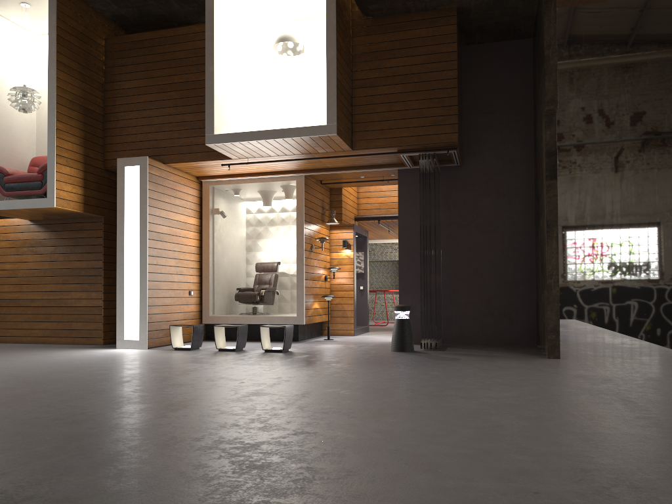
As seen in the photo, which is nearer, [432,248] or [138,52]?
[432,248]

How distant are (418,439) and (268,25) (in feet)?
29.0

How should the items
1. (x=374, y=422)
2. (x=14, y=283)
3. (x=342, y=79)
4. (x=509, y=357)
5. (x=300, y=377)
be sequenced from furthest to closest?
(x=14, y=283) > (x=342, y=79) > (x=509, y=357) > (x=300, y=377) > (x=374, y=422)

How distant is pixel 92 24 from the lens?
9830 millimetres

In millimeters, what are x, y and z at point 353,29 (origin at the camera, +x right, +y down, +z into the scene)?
(268, -3884, 8964)

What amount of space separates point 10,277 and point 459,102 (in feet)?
27.7

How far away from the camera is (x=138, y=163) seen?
935 centimetres

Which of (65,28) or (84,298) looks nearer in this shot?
(65,28)

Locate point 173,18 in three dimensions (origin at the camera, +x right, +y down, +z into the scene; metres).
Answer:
(-2.87, -4.64, 10.28)

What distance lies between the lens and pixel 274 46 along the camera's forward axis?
908cm

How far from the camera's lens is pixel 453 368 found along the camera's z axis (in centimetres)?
661

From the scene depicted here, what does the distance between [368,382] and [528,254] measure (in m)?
5.07

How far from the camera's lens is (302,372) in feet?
20.8

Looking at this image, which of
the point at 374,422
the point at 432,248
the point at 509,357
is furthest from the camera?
the point at 432,248

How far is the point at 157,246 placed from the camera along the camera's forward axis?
9.56 meters

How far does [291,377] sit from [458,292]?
4715mm

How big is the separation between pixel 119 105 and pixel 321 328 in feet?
18.6

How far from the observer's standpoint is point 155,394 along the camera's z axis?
16.4 feet

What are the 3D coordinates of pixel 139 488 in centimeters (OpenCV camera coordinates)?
(-86, 90, 253)

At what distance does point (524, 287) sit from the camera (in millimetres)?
9559

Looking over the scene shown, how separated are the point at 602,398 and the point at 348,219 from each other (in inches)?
332

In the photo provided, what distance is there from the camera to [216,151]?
953 cm
